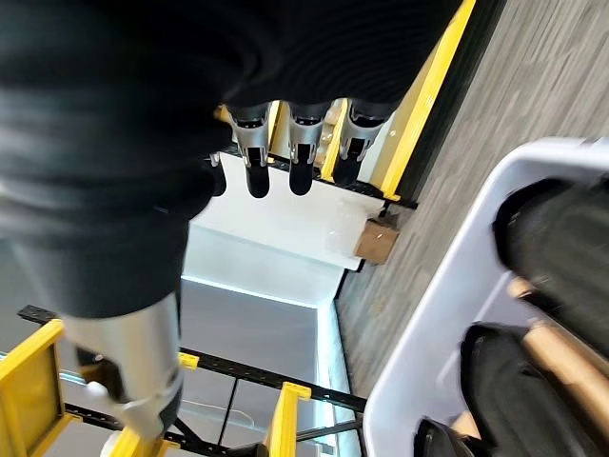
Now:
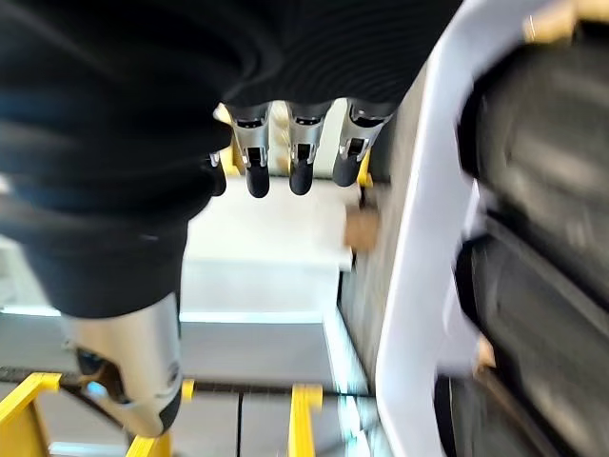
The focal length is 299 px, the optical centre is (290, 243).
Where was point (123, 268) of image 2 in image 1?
on the gripper
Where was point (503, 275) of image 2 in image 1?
[501, 371]
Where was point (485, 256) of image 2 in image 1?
[489, 347]
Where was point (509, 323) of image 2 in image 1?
[494, 411]
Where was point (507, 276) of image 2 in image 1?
[504, 374]
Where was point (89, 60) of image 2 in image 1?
on the gripper
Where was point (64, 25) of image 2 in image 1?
on the gripper
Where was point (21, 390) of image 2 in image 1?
[46, 332]
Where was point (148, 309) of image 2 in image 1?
on the gripper
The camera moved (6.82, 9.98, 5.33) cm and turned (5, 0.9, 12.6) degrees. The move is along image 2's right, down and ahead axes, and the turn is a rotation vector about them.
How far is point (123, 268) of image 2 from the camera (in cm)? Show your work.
Same point in image 1: it moves with the camera, so can't triangulate
Estimated depth ≈ 5.9 cm
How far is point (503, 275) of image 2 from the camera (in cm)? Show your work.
Same point in image 1: (501, 371)
Lens distortion: small
Without the rotation = (501, 371) rotated by (-5, -0.9, -12.6) degrees = (527, 350)
Disparity in y = 350 - 275 = 75 px
Pixels from centre = 350 - 243 = 107 px
Depth = (focal length × move down - pixels from centre × move ahead) / disparity = (299 × 9.98 - 107 × 5.33) / 75 = (2984.02 - 570.31) / 75 = 2413.71 / 75 = 32.2 cm
